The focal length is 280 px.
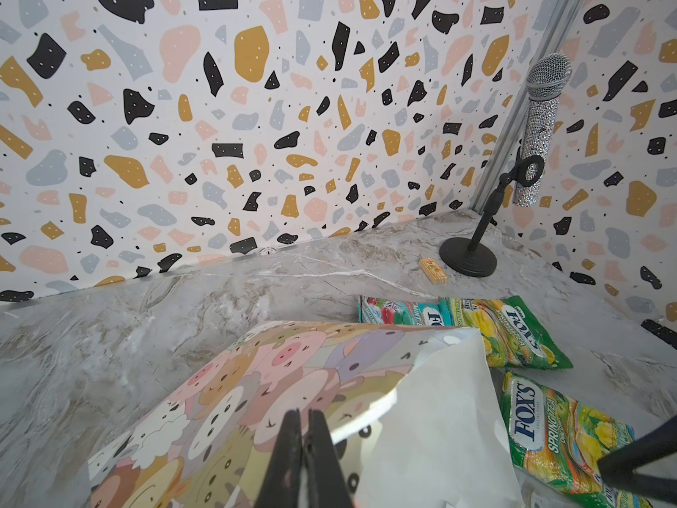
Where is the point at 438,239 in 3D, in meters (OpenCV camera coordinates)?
(0.233, -0.029, 0.706)

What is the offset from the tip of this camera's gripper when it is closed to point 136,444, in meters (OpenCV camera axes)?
(-0.162, 0.097, 0.127)

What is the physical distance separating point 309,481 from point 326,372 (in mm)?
104

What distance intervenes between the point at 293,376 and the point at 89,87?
0.45m

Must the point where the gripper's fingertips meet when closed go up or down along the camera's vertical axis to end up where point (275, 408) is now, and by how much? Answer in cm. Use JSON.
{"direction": "down", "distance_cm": 2.5}

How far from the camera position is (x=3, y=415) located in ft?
0.99

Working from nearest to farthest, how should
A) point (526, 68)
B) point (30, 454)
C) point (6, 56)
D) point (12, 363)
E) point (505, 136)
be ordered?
point (30, 454) → point (6, 56) → point (12, 363) → point (526, 68) → point (505, 136)

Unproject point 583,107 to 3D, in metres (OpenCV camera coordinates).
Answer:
(0.492, -0.277, 0.653)

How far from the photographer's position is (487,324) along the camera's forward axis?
47.5cm

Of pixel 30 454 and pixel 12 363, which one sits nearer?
pixel 30 454

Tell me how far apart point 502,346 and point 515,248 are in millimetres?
340

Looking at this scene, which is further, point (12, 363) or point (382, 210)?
point (382, 210)

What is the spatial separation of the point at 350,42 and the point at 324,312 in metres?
0.42

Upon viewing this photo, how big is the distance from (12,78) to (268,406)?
47.7 centimetres

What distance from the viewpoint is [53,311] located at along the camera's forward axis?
418 mm

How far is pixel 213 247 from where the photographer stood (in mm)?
566

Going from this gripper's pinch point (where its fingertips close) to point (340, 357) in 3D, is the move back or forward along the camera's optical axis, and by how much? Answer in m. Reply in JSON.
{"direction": "forward", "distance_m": 0.086}

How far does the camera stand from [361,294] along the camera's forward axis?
0.54 m

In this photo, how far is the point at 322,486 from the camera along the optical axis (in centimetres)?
6.0

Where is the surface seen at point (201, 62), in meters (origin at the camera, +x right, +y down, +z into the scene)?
(-0.198, -0.255, 0.400)

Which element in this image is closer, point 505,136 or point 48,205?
point 48,205

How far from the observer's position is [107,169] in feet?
1.33

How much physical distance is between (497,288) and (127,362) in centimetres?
66.4

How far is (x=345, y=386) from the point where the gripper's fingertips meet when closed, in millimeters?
54

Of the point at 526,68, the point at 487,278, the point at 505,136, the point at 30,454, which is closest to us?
the point at 30,454

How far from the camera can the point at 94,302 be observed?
443 millimetres

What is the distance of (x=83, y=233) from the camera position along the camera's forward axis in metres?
0.43
